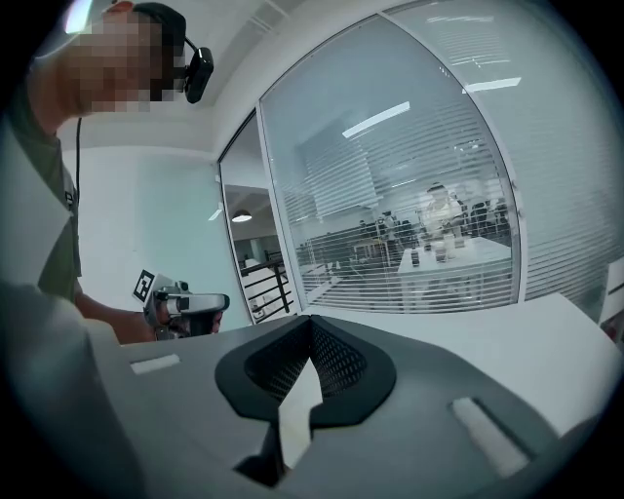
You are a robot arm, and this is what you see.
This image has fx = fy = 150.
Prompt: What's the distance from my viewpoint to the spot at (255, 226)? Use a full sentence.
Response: Looking through the camera, the spot at (255, 226) is about 2366 millimetres away.

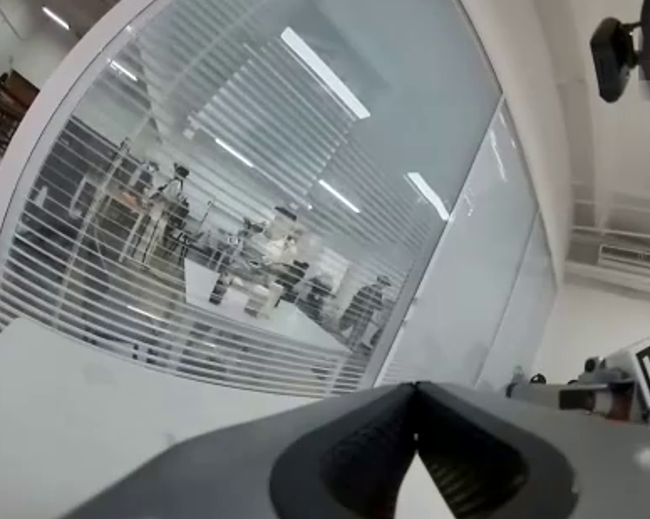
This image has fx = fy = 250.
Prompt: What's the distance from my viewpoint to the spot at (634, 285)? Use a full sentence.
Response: Looking through the camera, the spot at (634, 285) is about 1634 millimetres away.

